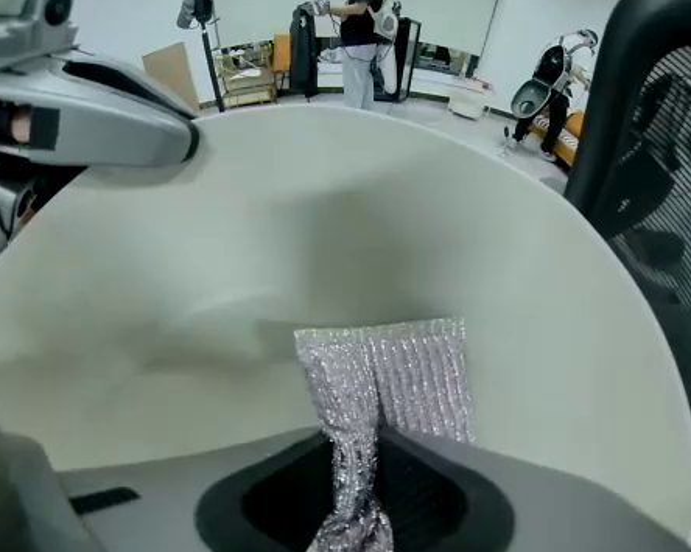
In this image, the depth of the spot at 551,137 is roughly 2.0 m.
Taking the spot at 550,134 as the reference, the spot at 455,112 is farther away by 0.6 m.
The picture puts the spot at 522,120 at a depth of 2.1 m.
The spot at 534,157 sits 2.1 m from the camera.
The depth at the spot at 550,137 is 2.0 m.
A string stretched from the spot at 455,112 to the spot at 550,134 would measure 1.2 m.
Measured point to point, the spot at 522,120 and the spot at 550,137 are 0.4 m apart.
